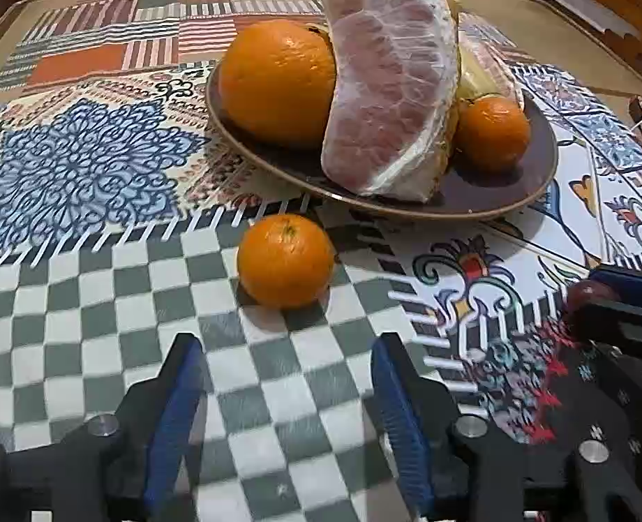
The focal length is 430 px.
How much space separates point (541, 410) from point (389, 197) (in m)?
0.101

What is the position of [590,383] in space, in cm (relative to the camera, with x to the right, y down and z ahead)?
(10.8, 5.0, 14.1)

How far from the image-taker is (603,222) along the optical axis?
20.8 cm

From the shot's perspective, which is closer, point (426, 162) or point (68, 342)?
point (68, 342)

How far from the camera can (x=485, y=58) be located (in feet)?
0.762

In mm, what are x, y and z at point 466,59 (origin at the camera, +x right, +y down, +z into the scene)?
(83, -110, 210)

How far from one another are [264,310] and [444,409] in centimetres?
8.1

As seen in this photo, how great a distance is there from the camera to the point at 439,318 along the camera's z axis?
6.15 inches

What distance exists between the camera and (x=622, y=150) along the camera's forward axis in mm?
266

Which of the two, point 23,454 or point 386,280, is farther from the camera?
point 386,280

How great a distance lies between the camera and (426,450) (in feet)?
0.248

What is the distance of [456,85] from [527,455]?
12.8cm

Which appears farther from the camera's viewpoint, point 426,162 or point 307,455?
point 426,162

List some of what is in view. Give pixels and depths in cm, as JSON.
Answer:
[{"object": "dark red oval fruit", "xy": [585, 294], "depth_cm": 14.9}, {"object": "small mandarin", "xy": [285, 260], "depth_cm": 13.6}, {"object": "big pomelo wedge", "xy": [391, 63], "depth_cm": 14.7}, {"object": "dark plate", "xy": [532, 186], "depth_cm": 18.0}, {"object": "patchwork cloth", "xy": [79, 162], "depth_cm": 19.4}]

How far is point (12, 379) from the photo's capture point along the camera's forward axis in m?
0.118

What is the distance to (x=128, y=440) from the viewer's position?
0.073m

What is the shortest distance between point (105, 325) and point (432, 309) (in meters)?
0.121

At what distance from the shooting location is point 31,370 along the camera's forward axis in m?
0.122
